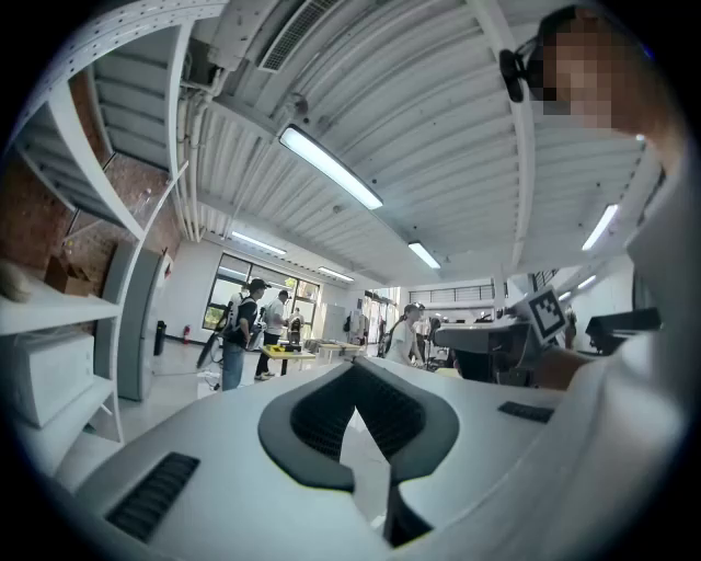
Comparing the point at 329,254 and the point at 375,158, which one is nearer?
the point at 375,158

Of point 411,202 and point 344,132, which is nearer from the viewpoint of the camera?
point 344,132

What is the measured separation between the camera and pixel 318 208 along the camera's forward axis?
95.93 inches

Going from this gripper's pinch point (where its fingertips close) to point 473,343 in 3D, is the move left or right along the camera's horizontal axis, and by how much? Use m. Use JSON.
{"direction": "right", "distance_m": 0.138}

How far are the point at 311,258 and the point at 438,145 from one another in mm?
3873

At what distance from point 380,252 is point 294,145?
9.324 ft

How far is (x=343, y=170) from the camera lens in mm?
1285

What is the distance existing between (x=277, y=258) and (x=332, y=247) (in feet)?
6.866

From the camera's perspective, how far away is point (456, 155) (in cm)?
125.3

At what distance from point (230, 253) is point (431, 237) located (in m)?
4.905

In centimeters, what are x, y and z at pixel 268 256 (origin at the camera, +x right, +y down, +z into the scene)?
(-241.3, -61.0, 455.0)

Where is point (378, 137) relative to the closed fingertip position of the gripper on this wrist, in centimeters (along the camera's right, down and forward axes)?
(25.1, -136.8, 115.1)

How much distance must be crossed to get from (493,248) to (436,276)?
1.775m

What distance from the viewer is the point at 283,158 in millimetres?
1568

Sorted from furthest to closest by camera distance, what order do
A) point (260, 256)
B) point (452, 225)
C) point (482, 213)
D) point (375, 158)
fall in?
1. point (260, 256)
2. point (452, 225)
3. point (482, 213)
4. point (375, 158)

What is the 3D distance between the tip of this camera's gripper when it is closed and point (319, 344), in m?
3.202

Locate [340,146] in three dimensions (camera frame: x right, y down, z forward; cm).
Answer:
(-10.7, -131.5, 139.2)

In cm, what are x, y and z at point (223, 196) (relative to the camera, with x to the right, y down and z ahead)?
(-211.2, -135.1, 218.7)

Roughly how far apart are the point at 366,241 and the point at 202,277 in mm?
4071

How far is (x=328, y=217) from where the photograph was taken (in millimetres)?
2628

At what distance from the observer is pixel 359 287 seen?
495.1 centimetres

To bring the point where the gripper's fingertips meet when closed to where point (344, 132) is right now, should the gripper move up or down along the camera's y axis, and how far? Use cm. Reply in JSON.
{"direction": "up", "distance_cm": 140.5}

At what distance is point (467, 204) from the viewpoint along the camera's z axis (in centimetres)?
184.2

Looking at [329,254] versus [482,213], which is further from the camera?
[329,254]

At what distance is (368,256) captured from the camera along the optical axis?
3958 mm

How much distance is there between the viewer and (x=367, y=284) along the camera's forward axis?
491.9 centimetres

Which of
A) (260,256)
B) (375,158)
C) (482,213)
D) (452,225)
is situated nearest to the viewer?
(375,158)
